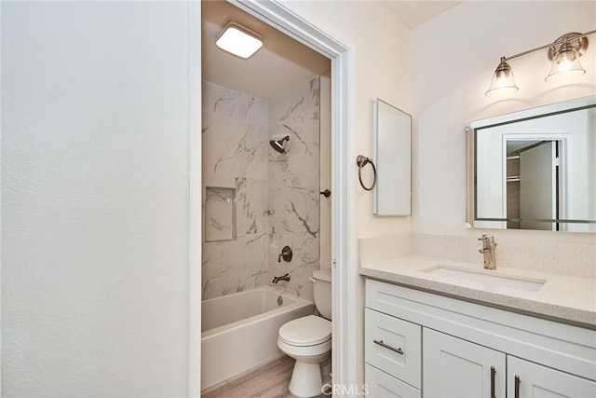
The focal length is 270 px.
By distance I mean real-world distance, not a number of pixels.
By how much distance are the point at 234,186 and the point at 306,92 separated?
117 centimetres

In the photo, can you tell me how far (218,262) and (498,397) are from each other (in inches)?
89.9

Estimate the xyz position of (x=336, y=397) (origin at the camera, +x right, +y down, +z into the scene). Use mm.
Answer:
(213, 1092, 1510)

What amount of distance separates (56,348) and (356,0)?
1963 millimetres

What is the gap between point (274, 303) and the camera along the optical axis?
280cm

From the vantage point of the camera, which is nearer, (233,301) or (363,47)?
(363,47)

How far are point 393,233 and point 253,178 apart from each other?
1667 millimetres

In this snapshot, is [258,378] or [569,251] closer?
[569,251]

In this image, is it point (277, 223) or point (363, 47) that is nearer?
point (363, 47)

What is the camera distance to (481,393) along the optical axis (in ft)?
3.68

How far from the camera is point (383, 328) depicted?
1.46 meters

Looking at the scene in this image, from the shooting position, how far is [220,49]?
201 cm

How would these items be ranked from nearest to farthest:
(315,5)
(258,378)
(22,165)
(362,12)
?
(22,165), (315,5), (362,12), (258,378)

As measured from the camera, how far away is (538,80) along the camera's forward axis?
1.45m

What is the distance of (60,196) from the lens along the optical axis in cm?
72

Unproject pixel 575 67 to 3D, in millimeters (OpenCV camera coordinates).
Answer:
(1319, -625, 1305)

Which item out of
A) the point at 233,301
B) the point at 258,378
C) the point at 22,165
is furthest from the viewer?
the point at 233,301

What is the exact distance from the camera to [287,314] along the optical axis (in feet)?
7.42

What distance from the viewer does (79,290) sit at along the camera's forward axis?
752 mm

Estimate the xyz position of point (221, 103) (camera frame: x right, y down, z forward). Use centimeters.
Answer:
(-76, -94, 272)

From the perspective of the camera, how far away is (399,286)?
140cm

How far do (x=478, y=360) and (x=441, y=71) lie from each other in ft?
5.48

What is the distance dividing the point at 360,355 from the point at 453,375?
0.49m
